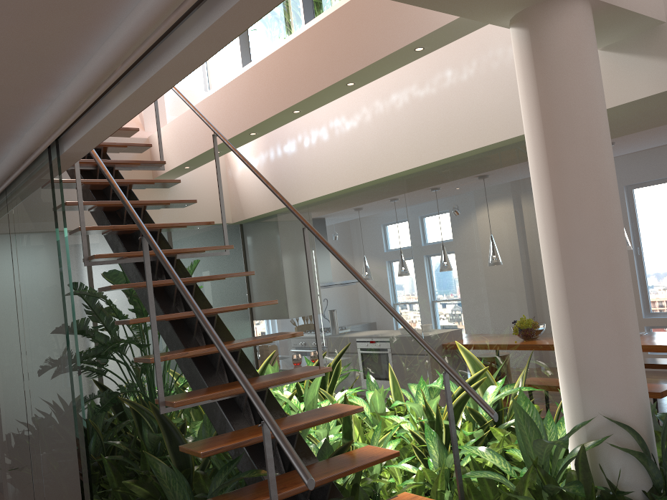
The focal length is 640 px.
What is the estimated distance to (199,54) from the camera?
6.03 ft

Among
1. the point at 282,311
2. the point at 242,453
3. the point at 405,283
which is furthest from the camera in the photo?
the point at 282,311

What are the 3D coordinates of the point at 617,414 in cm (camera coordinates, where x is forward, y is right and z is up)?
(241, 108, -62)

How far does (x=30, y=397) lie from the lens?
3.31 metres

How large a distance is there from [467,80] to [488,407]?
2.28 metres

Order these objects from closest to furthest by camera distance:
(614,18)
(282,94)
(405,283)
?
(614,18) < (282,94) < (405,283)

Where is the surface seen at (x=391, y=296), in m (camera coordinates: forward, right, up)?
(4.74, 0.43, -0.35)

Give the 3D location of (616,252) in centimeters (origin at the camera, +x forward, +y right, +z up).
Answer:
(245, 110, -1)

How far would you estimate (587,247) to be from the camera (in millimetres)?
2442

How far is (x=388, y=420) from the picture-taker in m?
3.85

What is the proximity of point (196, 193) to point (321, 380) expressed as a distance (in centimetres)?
258

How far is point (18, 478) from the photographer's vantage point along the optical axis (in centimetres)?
370

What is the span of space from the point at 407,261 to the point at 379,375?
0.95 m

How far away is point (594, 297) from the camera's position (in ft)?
7.98

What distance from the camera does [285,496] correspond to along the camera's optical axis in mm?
2263

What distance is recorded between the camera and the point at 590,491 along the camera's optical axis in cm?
228

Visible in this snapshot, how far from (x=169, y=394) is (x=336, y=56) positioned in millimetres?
2378

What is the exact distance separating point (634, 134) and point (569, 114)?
11.4ft

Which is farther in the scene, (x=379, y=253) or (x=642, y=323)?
(x=642, y=323)

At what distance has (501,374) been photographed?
13.0ft

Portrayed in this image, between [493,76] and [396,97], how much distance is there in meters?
0.83

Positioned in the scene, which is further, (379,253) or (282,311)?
(282,311)

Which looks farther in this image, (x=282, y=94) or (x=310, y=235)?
(x=310, y=235)
